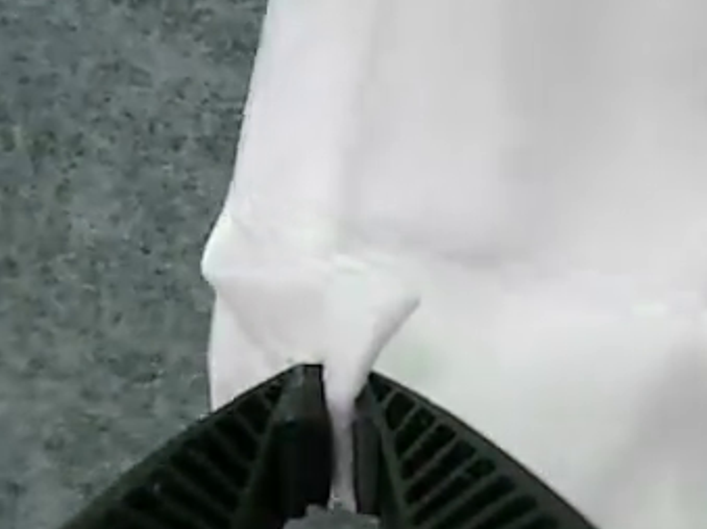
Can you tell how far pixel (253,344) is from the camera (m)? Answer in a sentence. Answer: From the lens, pixel (253,344) is about 0.154 m away.
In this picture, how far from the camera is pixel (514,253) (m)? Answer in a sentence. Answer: The depth of pixel (514,253) is 0.150 m.
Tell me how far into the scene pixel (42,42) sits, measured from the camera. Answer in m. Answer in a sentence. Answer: From the lens, pixel (42,42) is about 0.162 m away.
